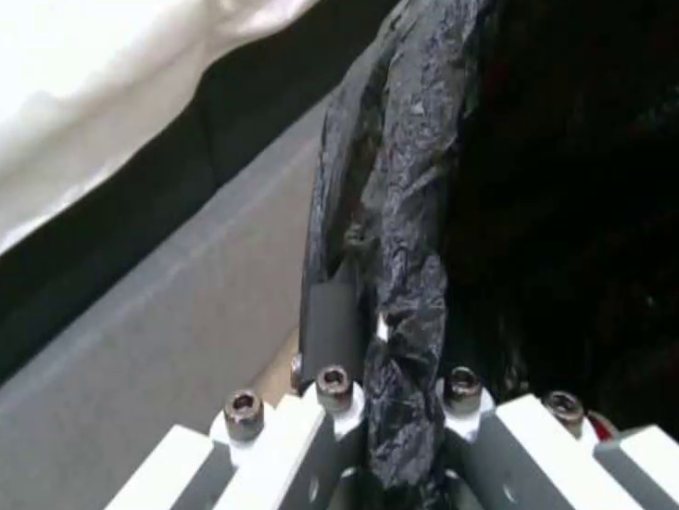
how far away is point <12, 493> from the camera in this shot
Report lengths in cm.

Approximately 38.5 centimetres.

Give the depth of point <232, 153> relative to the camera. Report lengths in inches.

Approximately 20.8 inches.

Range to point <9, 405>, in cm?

Approximately 36.7 centimetres.

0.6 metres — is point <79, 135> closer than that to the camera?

Yes.

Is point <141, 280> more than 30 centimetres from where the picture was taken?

Yes.

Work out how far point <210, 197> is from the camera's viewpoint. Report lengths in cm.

Approximately 51.5 centimetres.

